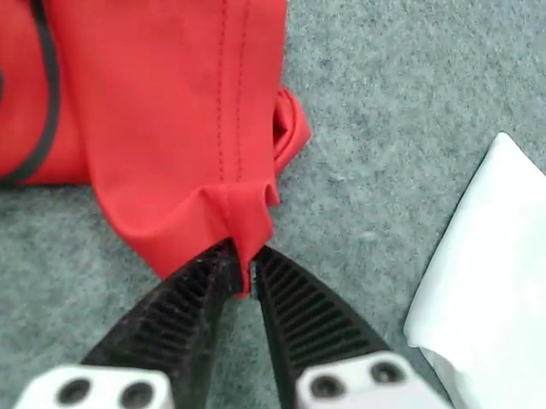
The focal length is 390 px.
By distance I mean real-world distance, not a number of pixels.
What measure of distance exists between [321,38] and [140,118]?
0.342ft

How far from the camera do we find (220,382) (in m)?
0.15

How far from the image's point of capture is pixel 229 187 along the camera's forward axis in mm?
134

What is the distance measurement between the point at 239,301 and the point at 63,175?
0.259 feet

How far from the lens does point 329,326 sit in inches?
3.65

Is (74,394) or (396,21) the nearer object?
(74,394)

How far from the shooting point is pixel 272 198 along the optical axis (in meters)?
0.14

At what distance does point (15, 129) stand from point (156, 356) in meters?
0.08

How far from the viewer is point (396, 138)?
20.3 centimetres

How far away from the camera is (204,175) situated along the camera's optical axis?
138 mm

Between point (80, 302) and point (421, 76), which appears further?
point (421, 76)

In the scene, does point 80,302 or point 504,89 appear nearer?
point 80,302

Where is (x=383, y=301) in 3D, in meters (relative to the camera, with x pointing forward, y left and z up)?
(0.187, -0.056, -0.049)

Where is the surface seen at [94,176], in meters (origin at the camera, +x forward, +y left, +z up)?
(0.127, 0.057, 0.007)

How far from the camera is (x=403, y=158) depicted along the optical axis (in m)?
0.20

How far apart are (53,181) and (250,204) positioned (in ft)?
0.21

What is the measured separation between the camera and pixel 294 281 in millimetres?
111
